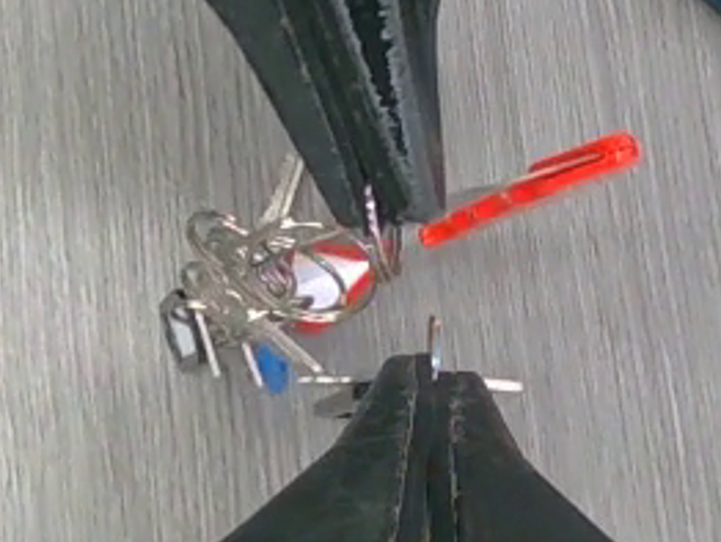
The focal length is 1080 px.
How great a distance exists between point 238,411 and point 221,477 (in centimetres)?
2.1

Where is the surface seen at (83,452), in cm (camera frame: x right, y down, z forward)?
(-8.2, 5.5, 33.2)

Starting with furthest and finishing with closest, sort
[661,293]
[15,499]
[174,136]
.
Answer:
[661,293], [174,136], [15,499]

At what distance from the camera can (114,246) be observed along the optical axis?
0.341 meters

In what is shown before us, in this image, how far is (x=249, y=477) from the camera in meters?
0.340

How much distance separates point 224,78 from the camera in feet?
1.164

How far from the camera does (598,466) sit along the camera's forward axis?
0.363 metres

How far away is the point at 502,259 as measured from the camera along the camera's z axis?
0.366 m

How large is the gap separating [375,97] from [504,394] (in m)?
0.235

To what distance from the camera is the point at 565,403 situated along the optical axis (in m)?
0.364

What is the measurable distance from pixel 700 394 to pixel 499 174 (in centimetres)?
10.6

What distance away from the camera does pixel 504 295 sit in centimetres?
36.4

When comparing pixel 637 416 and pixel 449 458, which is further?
pixel 637 416

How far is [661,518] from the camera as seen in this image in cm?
36.5

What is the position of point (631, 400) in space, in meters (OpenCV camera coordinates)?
(0.094, 0.045, 0.368)

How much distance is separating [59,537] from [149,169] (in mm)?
115

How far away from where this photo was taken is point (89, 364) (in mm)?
335

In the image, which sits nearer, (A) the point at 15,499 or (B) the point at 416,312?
(A) the point at 15,499

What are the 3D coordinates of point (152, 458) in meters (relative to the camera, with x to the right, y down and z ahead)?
(-0.063, 0.057, 0.335)

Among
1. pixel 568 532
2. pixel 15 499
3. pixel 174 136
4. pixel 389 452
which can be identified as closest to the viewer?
pixel 568 532

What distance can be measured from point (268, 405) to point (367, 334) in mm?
39

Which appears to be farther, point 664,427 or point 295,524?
point 664,427

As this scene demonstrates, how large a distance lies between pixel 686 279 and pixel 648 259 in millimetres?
16
